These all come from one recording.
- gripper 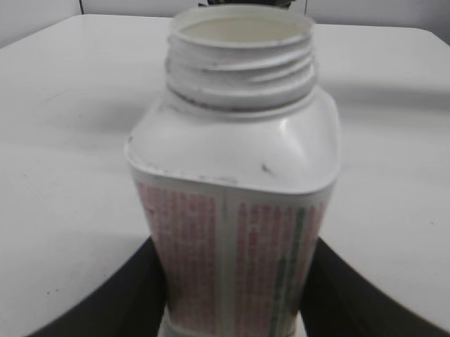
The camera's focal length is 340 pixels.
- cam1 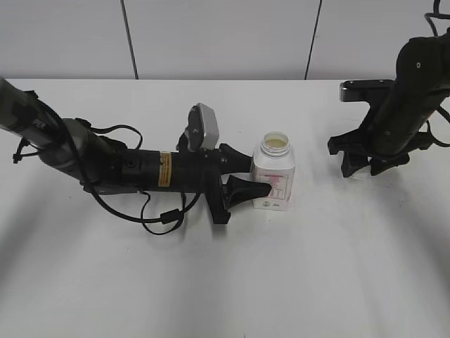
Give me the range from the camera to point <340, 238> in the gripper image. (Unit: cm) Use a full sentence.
The estimated depth of point <340, 238> in the gripper image from the camera is 18.3 centimeters.
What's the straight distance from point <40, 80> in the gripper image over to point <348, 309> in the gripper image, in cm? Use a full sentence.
Between point <40, 80> in the gripper image and point <348, 309> in the gripper image, the distance is 36.8 centimeters.
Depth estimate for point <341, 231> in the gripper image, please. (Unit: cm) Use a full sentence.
From where the picture was taken, point <341, 231> in the gripper image is about 18.7 centimeters away.
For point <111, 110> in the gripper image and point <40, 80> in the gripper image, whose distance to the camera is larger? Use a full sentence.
From the camera's viewpoint, the farther of point <111, 110> in the gripper image and point <40, 80> in the gripper image is point <40, 80> in the gripper image.
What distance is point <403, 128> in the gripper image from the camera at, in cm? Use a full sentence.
In camera coordinates, point <403, 128> in the gripper image has a depth of 27.9 centimeters.
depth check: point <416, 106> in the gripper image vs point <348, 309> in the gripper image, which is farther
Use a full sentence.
Between point <416, 106> in the gripper image and point <348, 309> in the gripper image, the more distant from the lens is point <416, 106> in the gripper image.
